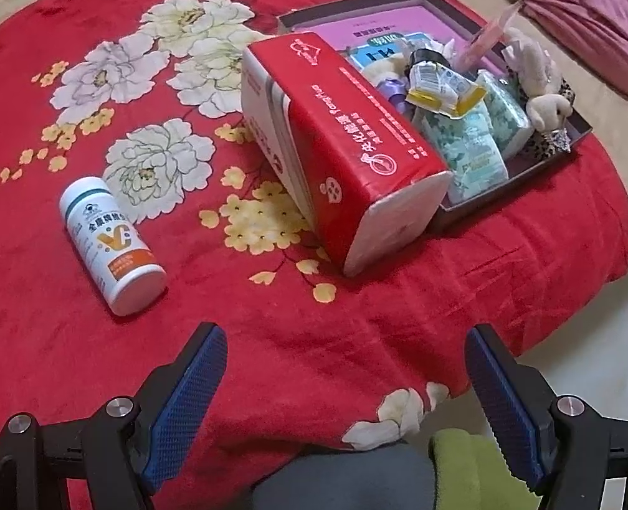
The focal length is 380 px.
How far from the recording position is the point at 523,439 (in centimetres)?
6.7

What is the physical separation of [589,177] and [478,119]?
156mm

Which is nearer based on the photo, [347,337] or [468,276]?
[347,337]

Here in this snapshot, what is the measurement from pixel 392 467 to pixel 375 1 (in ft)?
1.667

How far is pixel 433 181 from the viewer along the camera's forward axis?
0.227 metres

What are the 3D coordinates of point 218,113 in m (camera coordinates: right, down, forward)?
(-0.093, -0.133, 0.341)

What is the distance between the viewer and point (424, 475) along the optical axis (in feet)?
0.704

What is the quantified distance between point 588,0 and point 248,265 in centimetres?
59.4

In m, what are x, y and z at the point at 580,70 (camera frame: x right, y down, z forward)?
(0.387, -0.268, 0.416)

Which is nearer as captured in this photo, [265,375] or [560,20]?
[265,375]

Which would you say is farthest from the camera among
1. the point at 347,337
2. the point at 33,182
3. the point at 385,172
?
the point at 33,182

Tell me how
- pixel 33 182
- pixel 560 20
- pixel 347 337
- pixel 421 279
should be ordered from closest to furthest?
1. pixel 347 337
2. pixel 421 279
3. pixel 33 182
4. pixel 560 20

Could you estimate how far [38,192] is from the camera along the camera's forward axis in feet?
0.998

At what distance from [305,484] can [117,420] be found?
0.596 ft

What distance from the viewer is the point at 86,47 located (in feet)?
1.339

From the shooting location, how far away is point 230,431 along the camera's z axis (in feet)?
0.673

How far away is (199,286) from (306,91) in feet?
0.516

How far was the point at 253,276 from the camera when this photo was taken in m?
0.275

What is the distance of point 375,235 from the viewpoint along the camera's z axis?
0.239 meters

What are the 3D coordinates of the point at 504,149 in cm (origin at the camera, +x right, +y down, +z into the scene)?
(16.8, -9.2, 30.1)

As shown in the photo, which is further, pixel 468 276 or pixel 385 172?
pixel 468 276

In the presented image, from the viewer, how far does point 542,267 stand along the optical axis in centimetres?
27.8

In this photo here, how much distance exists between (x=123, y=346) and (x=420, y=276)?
0.707ft
